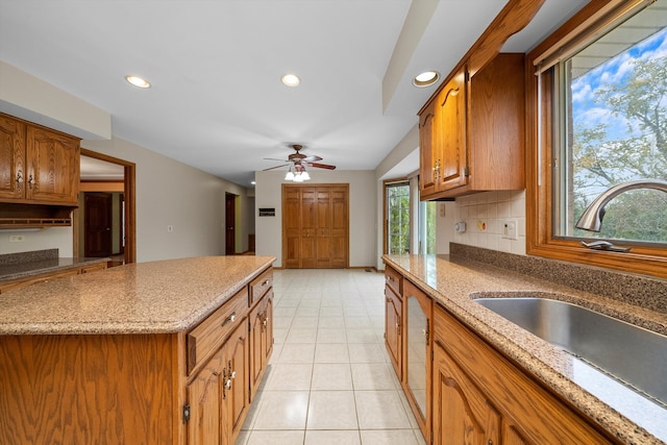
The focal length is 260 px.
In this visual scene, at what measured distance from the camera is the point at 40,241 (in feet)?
9.30

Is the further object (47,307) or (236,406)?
(236,406)

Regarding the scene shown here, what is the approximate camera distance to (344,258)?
246 inches

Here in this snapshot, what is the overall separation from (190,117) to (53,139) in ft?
4.14

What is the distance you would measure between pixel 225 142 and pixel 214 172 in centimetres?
272

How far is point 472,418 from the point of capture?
33.8 inches

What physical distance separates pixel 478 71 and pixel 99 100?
3.36 m

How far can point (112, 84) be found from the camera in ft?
7.48

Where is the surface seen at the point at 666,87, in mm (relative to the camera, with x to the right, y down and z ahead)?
(1230, -500, 958)

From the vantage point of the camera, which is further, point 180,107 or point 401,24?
point 180,107

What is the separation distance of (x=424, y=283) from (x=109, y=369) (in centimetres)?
124

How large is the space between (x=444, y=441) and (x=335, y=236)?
17.1 ft

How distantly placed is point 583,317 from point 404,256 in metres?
1.25

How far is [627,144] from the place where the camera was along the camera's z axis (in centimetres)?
111

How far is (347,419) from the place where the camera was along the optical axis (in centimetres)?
158

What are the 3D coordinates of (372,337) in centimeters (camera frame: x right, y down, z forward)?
(40, 117, 266)

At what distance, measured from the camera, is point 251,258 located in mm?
2121

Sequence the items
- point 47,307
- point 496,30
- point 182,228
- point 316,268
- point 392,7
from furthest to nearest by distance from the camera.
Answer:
point 316,268, point 182,228, point 392,7, point 496,30, point 47,307

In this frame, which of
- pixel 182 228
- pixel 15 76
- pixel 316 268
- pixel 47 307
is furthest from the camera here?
pixel 316 268

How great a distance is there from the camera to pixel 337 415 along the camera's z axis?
162cm

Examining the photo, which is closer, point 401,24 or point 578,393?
point 578,393

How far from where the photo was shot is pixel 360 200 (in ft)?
20.2

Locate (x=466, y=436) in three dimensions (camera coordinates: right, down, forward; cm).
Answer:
(46, 74, 90)
